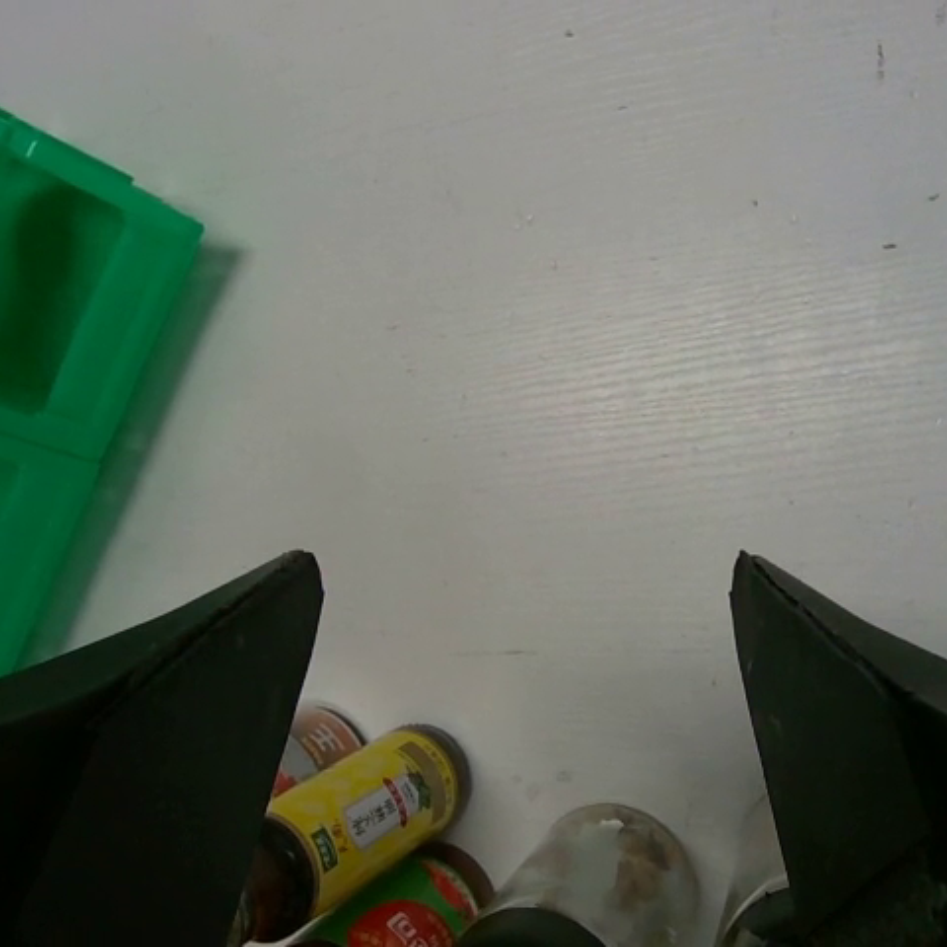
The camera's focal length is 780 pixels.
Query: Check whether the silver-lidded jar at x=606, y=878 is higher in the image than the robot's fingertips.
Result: No.
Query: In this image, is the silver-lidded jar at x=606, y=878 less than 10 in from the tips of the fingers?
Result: Yes.
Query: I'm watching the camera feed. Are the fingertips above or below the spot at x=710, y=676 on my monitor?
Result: Above.
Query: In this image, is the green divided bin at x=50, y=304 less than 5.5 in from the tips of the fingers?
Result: No.
